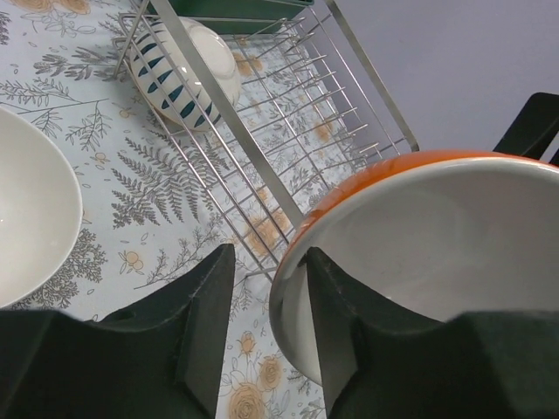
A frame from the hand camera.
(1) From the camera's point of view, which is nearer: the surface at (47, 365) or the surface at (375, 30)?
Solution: the surface at (47, 365)
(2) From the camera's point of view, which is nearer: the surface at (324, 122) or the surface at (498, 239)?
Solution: the surface at (498, 239)
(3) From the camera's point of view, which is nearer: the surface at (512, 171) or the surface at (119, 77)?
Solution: the surface at (512, 171)
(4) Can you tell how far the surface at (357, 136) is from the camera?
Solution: around 70.5 cm
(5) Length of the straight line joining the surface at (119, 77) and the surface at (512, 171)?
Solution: around 34.3 cm
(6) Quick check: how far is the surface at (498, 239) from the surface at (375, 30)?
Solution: around 64.1 cm
